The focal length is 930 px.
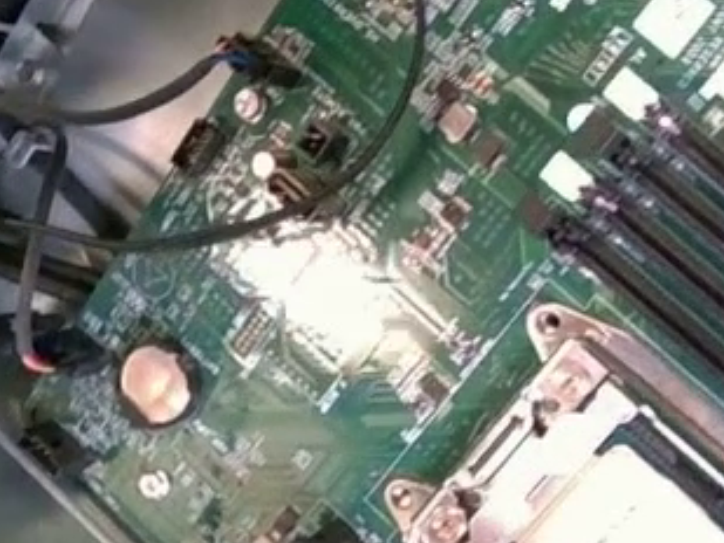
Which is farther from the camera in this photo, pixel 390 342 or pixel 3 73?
pixel 3 73

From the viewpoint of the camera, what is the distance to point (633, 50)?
0.625 ft

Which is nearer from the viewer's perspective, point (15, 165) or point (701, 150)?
point (701, 150)

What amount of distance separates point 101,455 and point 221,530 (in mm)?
39

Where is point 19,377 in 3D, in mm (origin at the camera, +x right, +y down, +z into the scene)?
(-94, 30, 271)

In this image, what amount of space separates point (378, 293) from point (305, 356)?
0.025 metres

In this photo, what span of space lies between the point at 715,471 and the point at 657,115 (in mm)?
74

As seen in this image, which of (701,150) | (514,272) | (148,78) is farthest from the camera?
(148,78)

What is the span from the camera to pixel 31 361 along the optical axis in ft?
0.756

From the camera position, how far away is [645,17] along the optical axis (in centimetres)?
18.9

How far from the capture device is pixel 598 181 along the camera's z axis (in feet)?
0.599

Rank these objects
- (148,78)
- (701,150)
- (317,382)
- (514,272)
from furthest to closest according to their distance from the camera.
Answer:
1. (148,78)
2. (317,382)
3. (514,272)
4. (701,150)

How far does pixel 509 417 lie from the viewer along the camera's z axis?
0.663 feet

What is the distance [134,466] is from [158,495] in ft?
0.033

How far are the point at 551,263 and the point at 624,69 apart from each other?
0.151 ft

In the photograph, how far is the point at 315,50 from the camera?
0.724 ft

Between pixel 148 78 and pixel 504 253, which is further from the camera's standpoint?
pixel 148 78

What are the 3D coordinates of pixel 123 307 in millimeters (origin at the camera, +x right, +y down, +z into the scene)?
(-60, 10, 248)

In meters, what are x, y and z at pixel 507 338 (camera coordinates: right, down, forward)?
(0.033, 0.015, 0.206)

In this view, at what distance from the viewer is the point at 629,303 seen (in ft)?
0.619

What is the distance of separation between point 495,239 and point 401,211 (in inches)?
0.91

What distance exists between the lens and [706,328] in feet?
0.607

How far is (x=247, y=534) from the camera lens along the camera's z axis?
23.8 centimetres
